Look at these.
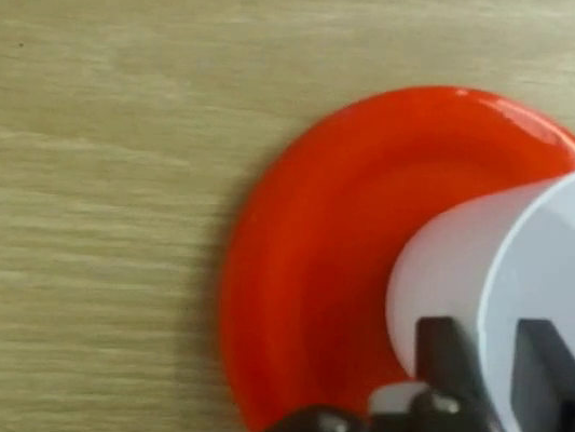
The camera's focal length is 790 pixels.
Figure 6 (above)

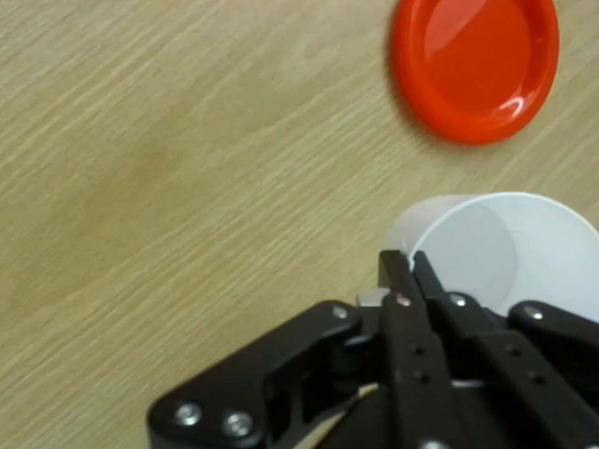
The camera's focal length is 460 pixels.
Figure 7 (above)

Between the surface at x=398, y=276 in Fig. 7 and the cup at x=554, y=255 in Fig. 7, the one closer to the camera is the surface at x=398, y=276 in Fig. 7.
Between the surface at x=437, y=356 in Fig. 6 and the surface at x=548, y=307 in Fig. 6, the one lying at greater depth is the surface at x=548, y=307 in Fig. 6.
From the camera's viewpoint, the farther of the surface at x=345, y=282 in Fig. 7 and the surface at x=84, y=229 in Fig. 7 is the surface at x=345, y=282 in Fig. 7.
